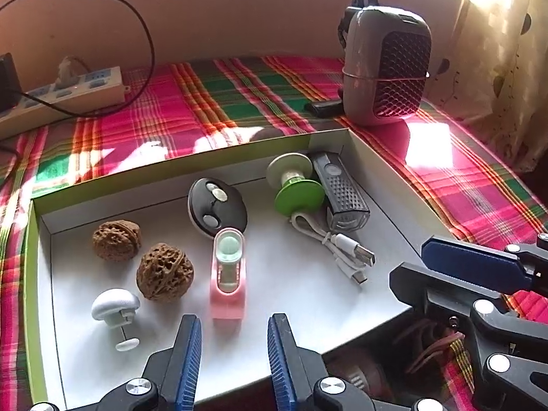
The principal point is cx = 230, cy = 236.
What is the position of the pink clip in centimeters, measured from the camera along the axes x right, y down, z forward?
(-0.2, 0.2, 17.3)
